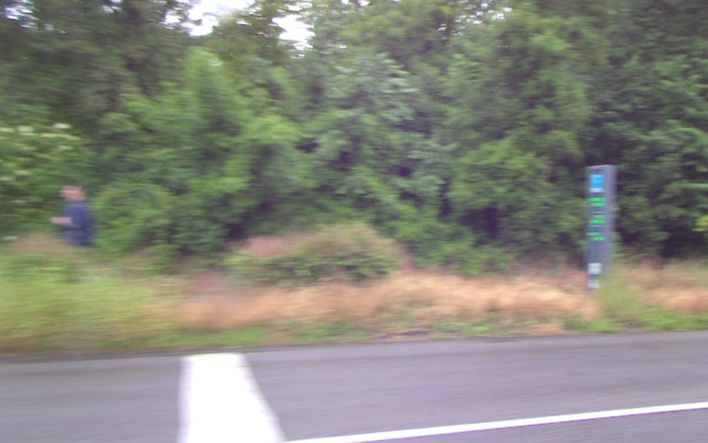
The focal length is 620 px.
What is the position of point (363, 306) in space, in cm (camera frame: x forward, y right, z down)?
(801, 14, 105)

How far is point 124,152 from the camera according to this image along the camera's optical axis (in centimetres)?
1579

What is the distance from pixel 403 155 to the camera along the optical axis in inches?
635

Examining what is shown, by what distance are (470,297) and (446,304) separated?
0.34 meters

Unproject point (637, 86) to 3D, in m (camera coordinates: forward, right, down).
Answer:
(16.99, 8.10, -3.70)

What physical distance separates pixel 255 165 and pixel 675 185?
11.0 m

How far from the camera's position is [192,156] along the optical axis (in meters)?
14.0

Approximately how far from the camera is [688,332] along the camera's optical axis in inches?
355

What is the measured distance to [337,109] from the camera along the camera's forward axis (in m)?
14.4

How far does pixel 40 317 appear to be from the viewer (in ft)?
22.0

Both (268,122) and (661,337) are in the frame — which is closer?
(661,337)

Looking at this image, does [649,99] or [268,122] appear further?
[649,99]

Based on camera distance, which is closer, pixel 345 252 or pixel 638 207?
pixel 345 252

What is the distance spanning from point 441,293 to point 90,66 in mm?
11747

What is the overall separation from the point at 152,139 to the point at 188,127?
167 centimetres

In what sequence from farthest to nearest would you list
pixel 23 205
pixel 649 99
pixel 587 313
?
pixel 649 99 → pixel 23 205 → pixel 587 313

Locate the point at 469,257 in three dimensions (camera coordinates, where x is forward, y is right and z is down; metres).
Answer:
(14.34, 2.72, 0.81)

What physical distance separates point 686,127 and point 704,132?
478mm

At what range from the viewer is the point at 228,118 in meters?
13.1

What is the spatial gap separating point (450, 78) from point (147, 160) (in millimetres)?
7875

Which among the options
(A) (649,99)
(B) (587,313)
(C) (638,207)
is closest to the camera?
(B) (587,313)

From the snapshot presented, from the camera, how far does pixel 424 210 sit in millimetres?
14943

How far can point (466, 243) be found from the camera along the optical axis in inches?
575
